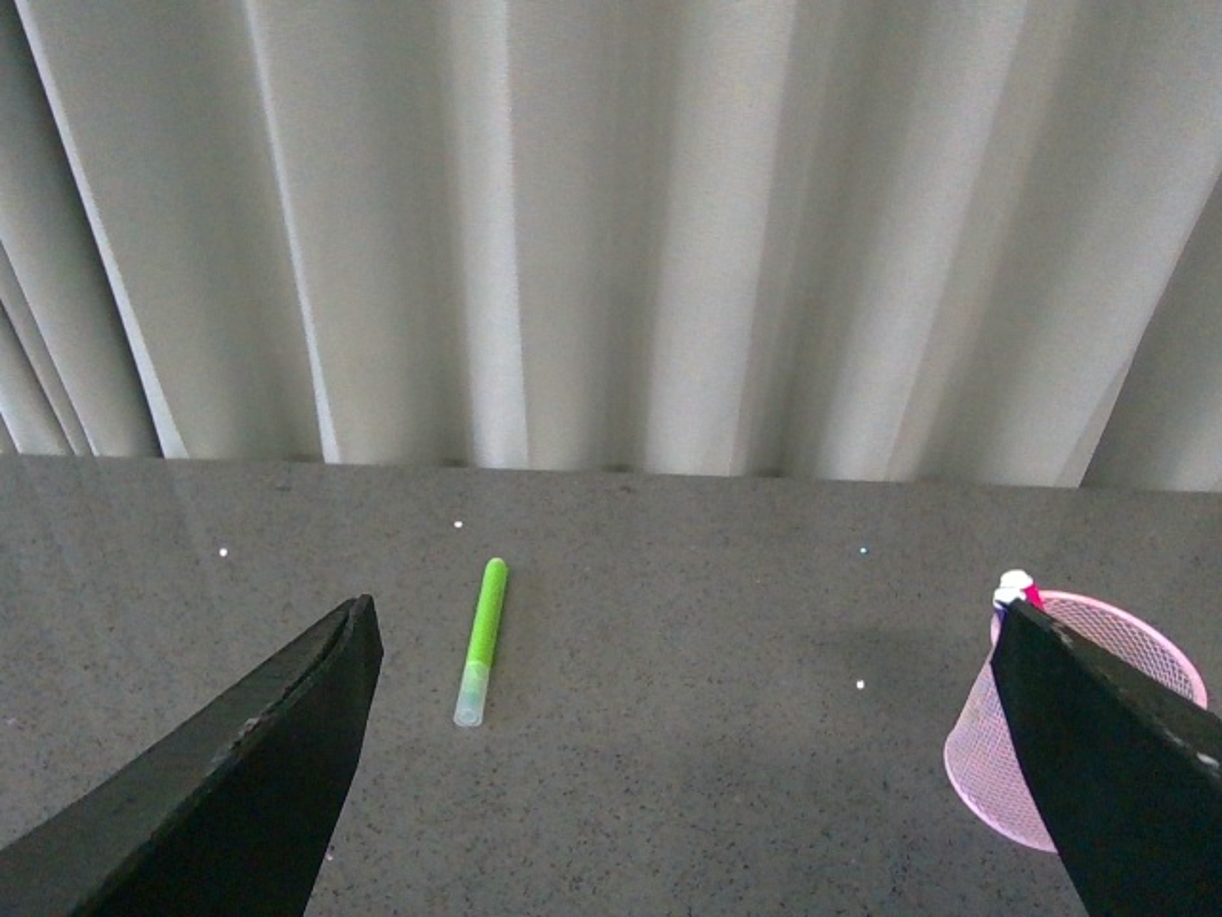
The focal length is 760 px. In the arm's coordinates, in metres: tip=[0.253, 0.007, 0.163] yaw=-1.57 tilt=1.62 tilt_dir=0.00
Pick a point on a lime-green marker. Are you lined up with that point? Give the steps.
Lime-green marker: at (482, 640)
Where the gripper would land if lowered vertically: below the picture
Error right in the picture ≈ -0.080 m
Error up in the picture ≈ 0.292 m
Picture right, in the arm's axes = (cos(yaw), sin(yaw)) = (cos(-1.57), sin(-1.57)) = (0.001, -1.000)
Picture up, in the arm's axes = (-sin(yaw), cos(yaw)) = (1.000, 0.001)
Move = error right × picture right + error up × picture up = -0.080 × (0.001, -1.000) + 0.292 × (1.000, 0.001) = (0.292, 0.080) m
Goal = tip + move = (0.253, 0.007) + (0.292, 0.080) = (0.545, 0.087) m
Length of the move = √(0.292² + 0.080²) = 0.303 m
Lined up (within 0.02 m)? 0.303 ≥ 0.02, so no
